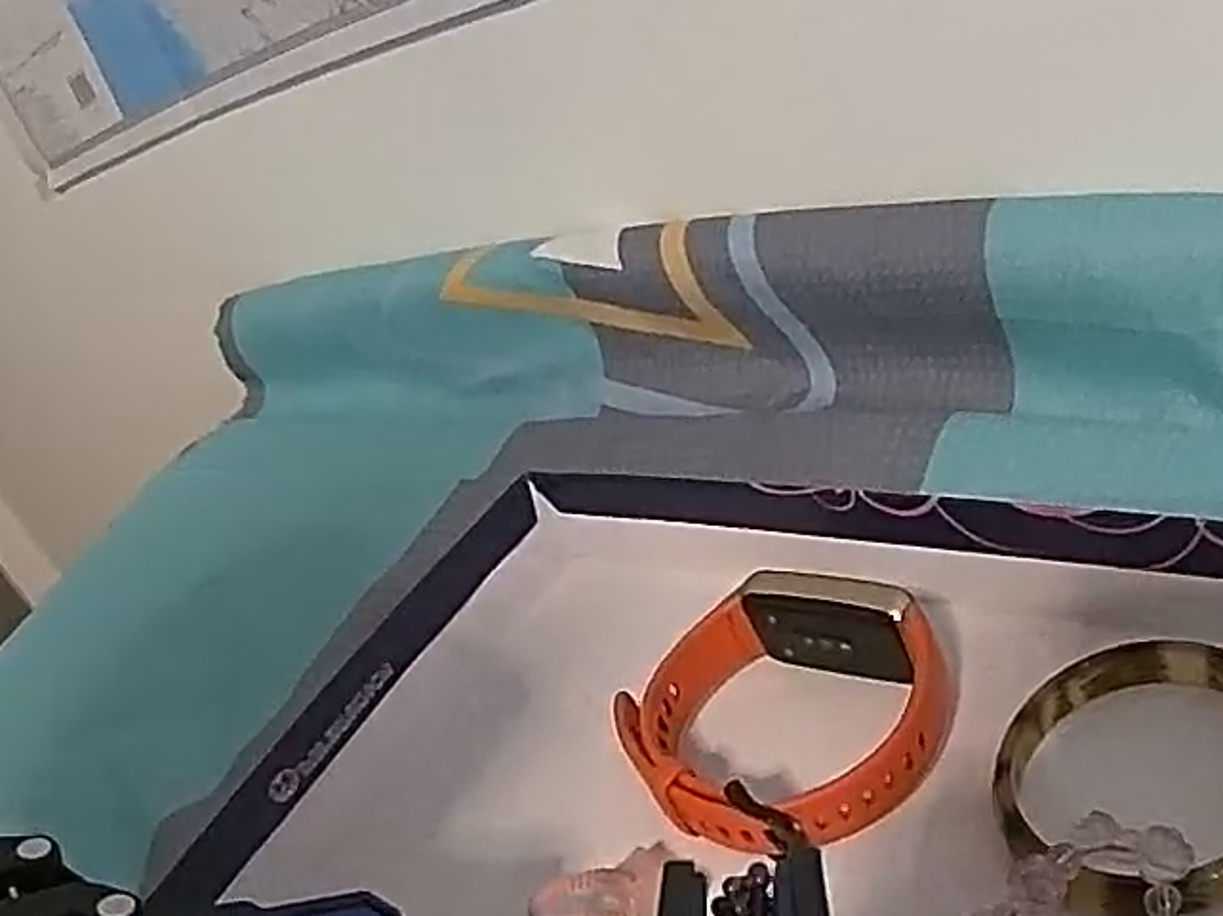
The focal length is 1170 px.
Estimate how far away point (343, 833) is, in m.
0.272
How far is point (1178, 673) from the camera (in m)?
0.224
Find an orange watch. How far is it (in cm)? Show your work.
Pixel: (801, 617)
Edge pixels: (672, 823), (922, 605)
Span in the image = sqrt((922 - 672)**2 + (823 - 605)**2) = 332 px
Actual span ~ 6.8 cm
Depth = focal length * actual span / span in the image = 1170 * 6.8 / 332 = 24.0 cm
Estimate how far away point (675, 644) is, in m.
0.264
